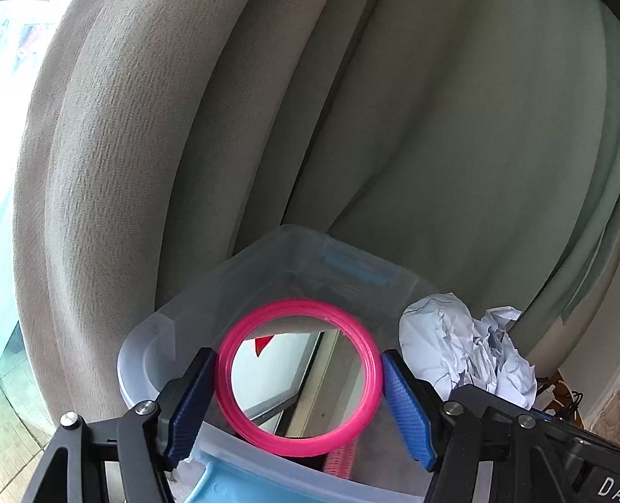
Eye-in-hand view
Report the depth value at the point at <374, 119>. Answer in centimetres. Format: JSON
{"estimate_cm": 31.3}

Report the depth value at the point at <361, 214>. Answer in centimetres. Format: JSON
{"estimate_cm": 36.6}

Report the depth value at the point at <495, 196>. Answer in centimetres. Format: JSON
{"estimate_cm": 30.9}

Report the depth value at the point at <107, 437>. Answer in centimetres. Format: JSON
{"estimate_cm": 5.2}

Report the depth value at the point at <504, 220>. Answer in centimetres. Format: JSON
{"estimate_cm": 31.9}

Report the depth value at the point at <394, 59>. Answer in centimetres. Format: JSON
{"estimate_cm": 27.6}

